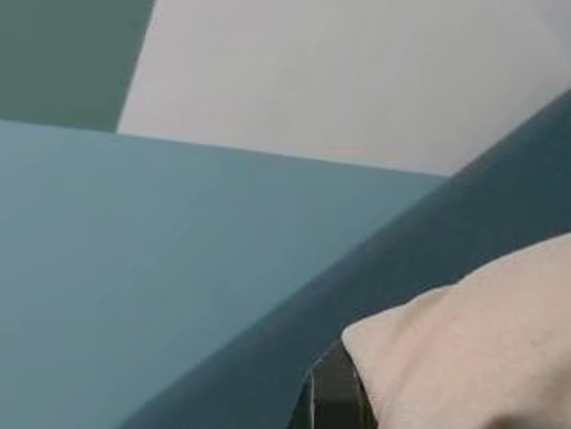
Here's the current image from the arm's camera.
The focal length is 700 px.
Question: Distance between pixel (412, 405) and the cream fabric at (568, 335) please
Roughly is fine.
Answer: 18mm

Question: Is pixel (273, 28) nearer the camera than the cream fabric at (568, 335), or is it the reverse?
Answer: the cream fabric at (568, 335)

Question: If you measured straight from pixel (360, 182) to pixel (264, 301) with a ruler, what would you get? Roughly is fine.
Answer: 193mm

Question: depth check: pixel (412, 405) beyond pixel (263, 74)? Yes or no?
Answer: no

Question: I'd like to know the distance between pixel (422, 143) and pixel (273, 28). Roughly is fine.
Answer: 233mm

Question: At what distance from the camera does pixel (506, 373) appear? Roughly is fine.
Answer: 71mm

